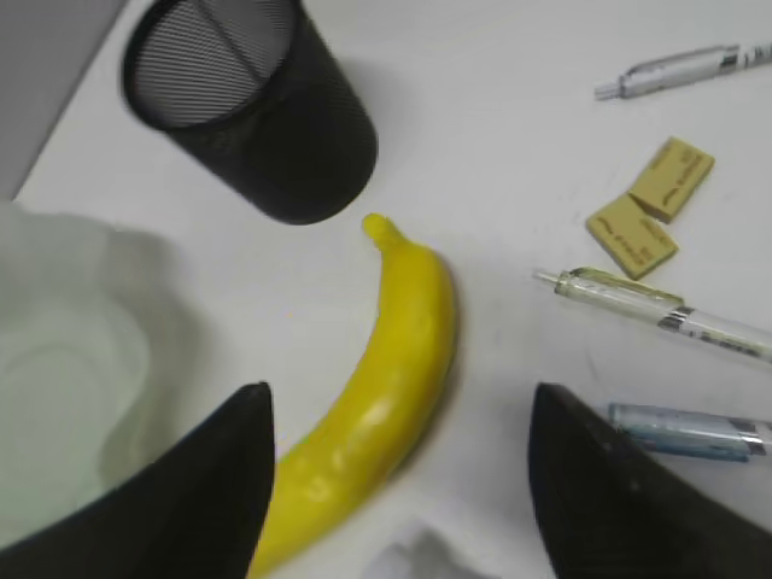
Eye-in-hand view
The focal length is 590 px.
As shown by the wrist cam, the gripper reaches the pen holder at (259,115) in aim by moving up.
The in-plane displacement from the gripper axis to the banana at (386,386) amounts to 0.003 m left and 0.059 m down.
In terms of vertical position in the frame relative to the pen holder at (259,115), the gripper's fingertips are further down.
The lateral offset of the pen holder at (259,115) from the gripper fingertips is 0.053 m left.
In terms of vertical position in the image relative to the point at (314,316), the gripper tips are further down.
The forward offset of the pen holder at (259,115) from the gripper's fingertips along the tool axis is 0.140 m.
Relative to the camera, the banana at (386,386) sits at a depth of 0.247 m.
